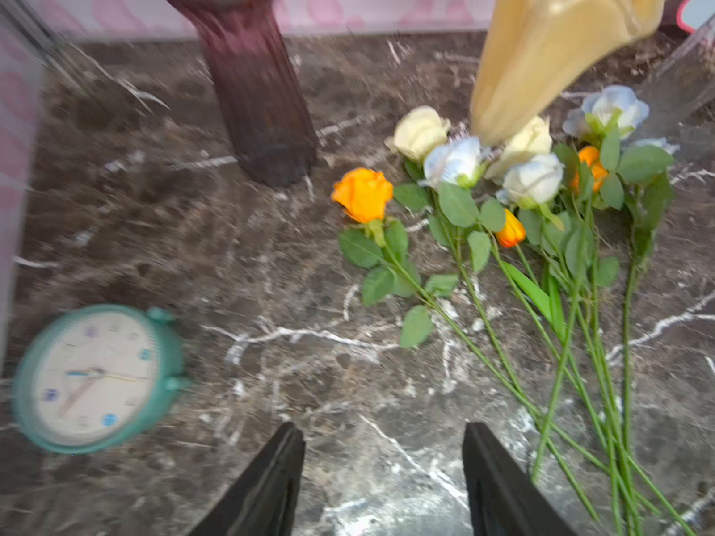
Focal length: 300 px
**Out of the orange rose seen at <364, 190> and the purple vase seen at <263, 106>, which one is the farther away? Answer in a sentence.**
When the orange rose seen at <364, 190> and the purple vase seen at <263, 106> are compared by camera distance, the farther is the orange rose.

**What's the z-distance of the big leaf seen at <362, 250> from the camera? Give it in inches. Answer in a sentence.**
The depth of the big leaf seen at <362, 250> is 14.5 inches.

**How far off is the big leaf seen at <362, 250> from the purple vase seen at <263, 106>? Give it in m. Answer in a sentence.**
The distance separating the purple vase seen at <263, 106> and the big leaf seen at <362, 250> is roughly 0.172 metres.

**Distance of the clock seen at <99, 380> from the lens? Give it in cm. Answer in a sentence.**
Relative to the camera, the clock seen at <99, 380> sits at a depth of 28.1 centimetres.

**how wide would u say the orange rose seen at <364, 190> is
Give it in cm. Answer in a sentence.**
A gripper closing on the orange rose seen at <364, 190> needs an opening of about 6.1 centimetres.

